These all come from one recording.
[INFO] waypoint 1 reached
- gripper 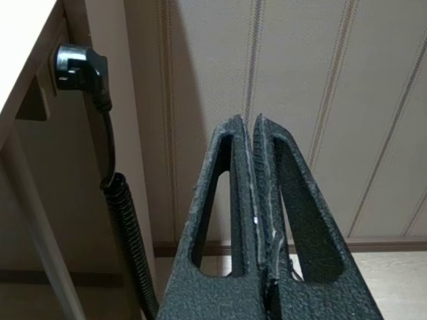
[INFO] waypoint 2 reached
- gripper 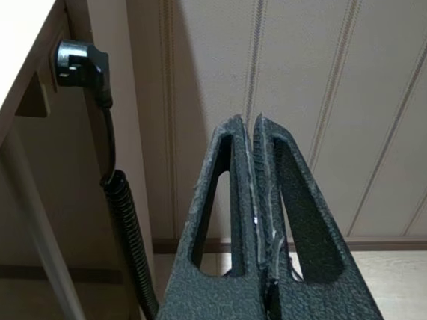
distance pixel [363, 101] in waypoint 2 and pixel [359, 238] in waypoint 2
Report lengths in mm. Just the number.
461
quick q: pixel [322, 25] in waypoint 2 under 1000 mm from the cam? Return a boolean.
True
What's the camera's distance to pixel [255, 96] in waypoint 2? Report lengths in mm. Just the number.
796
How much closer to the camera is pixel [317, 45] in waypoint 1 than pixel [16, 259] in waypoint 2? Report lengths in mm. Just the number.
385
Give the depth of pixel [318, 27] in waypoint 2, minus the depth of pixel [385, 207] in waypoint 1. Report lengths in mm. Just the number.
-365
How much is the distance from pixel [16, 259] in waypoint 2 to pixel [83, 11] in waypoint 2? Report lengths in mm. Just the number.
860
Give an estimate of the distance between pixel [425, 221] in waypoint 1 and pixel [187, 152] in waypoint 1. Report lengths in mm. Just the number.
593
